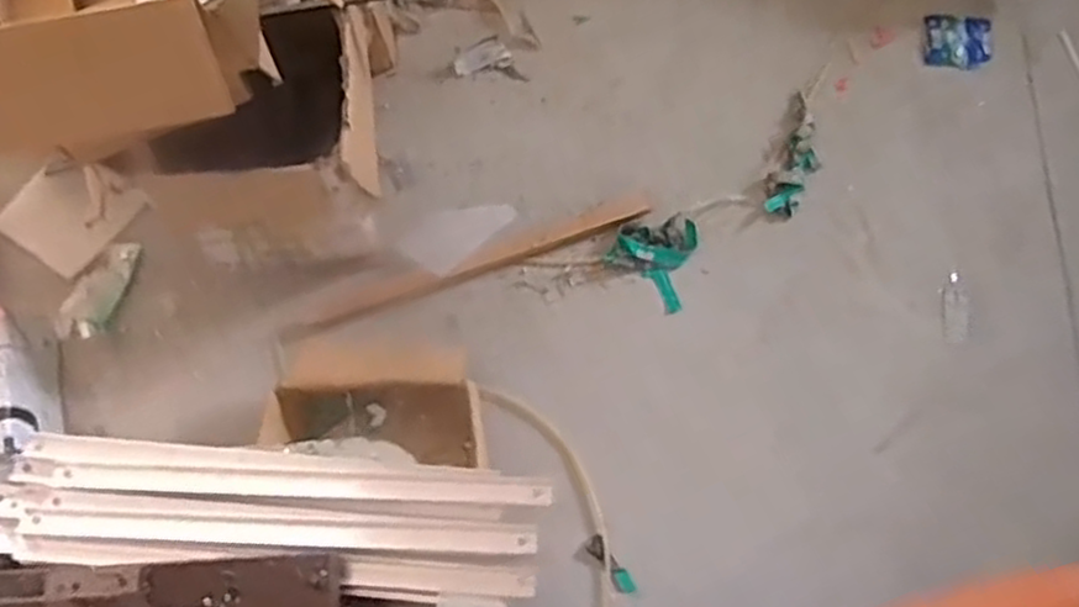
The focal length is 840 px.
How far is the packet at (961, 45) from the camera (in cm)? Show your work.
Endpoints: (923, 42), (991, 42)
Physical span ~ 13.4 cm
Span in the image = 991 - 923 = 68 px
Distance from the camera = focal length * physical span / span in the image = 840 * 13.4 / 68 = 165.5 cm
